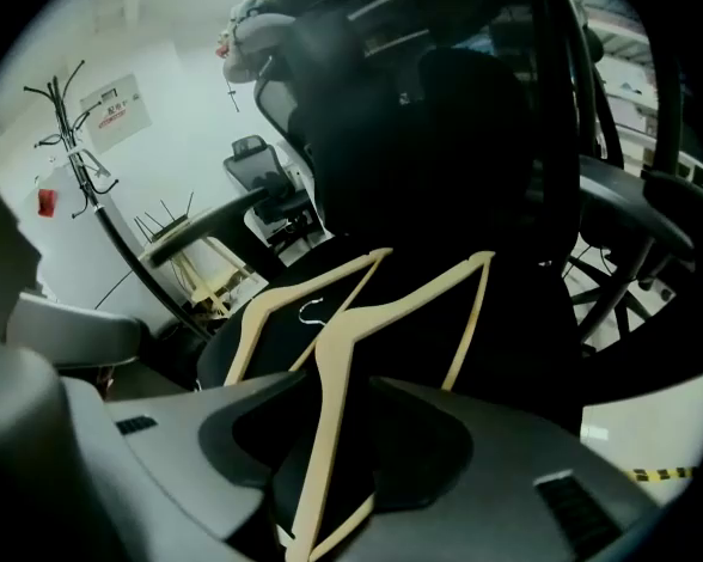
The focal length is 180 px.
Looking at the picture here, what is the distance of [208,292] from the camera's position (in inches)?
38.51

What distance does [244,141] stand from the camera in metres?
1.178

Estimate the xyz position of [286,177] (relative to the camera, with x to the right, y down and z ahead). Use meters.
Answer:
(-0.615, -1.000, 1.533)

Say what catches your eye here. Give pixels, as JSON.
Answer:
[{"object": "black coat rack", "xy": [68, 134]}]

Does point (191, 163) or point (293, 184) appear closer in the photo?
point (191, 163)

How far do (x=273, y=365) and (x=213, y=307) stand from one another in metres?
1.526

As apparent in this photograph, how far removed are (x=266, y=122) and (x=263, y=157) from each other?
48.7 cm

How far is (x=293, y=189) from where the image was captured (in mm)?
1599

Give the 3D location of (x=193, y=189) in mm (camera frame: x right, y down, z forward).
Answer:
(-1232, -728, 1033)

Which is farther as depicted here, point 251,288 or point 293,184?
point 293,184

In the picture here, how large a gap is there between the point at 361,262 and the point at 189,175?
163.5 cm

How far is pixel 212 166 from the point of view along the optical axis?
1.095 m

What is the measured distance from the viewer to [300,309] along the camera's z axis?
272mm

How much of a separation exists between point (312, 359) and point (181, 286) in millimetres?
1573

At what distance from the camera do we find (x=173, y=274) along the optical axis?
40.59 inches

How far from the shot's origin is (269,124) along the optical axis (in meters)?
1.416

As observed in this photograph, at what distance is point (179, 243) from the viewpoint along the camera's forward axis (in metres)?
0.207

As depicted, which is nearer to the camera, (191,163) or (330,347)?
(330,347)
